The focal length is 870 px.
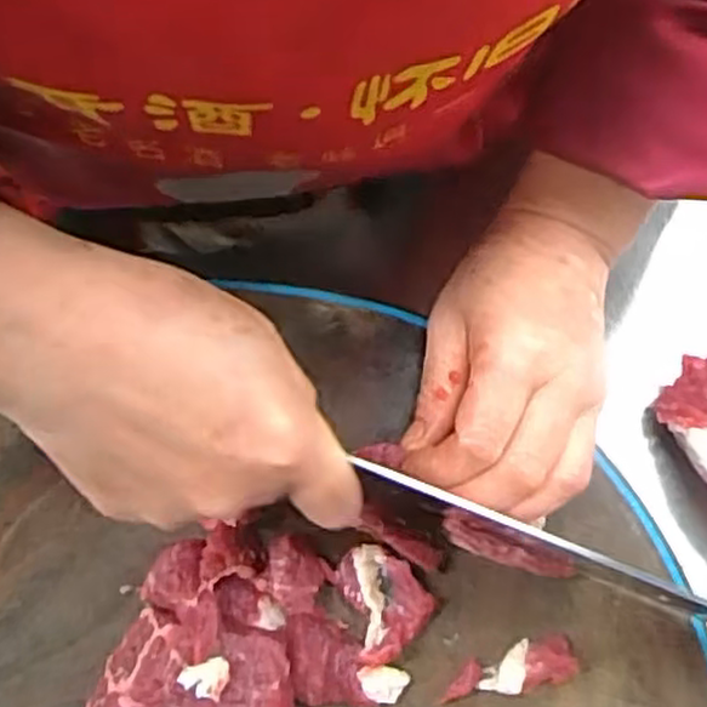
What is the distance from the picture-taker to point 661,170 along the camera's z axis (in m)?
0.298

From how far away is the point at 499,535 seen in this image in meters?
0.320

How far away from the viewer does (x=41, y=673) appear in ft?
1.114

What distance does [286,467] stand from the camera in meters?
0.252

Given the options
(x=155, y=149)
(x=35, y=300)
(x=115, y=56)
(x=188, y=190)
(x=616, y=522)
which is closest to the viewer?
(x=115, y=56)

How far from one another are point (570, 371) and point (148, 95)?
0.169 m

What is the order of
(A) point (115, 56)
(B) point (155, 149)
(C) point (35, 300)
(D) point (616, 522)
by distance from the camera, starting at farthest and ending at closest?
(D) point (616, 522) → (B) point (155, 149) → (C) point (35, 300) → (A) point (115, 56)

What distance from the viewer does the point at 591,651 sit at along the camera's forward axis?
0.332 meters

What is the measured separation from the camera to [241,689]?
1.021 feet

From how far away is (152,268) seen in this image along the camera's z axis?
0.253 metres

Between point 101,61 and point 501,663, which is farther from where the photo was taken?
point 501,663

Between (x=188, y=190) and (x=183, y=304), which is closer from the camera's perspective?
(x=183, y=304)

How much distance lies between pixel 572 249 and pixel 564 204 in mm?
17

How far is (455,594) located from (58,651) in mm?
157

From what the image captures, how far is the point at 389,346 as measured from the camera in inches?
14.04

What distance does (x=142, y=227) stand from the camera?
391 millimetres

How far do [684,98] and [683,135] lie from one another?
0.012 metres

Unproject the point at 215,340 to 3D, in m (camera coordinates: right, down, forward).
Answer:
(-0.039, -0.004, 0.250)

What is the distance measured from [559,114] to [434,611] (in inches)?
7.61

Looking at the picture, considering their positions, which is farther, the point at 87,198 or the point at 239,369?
the point at 87,198

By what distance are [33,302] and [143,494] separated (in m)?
0.064

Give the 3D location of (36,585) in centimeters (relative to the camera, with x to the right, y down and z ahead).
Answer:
(-12.6, 9.2, 34.6)

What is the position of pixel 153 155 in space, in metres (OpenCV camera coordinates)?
(-0.062, -0.062, 0.274)
